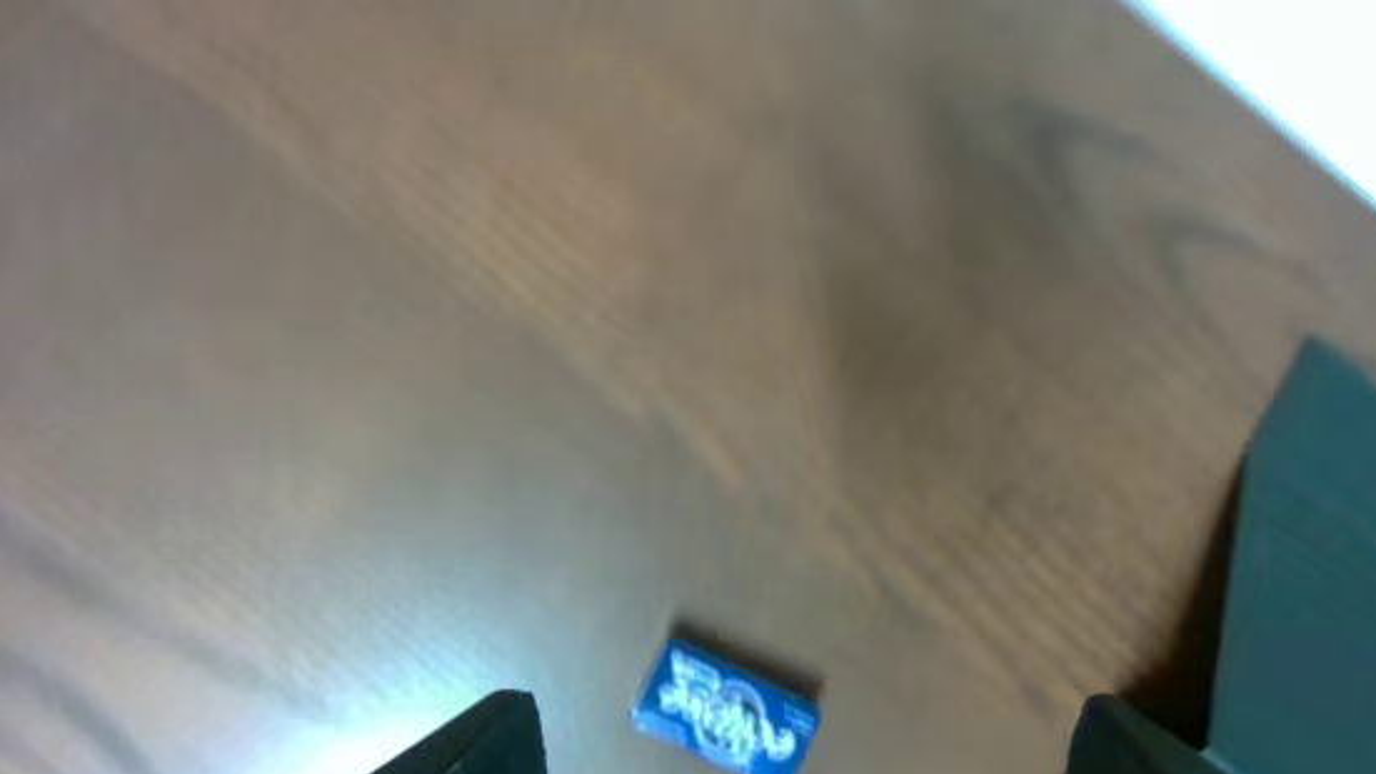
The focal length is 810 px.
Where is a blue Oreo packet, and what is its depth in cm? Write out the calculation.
Pixel: (712, 710)
Edge pixels: (650, 680), (805, 754)
Span in the image = sqrt((805 - 650)^2 + (754 - 680)^2) = 172 px
True span: about 7.5 cm
Distance = focal length * true span / span in the image = 810 * 7.5 / 172 = 35.3 cm
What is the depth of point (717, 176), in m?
0.394
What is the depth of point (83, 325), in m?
0.341
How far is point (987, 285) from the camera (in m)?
0.413
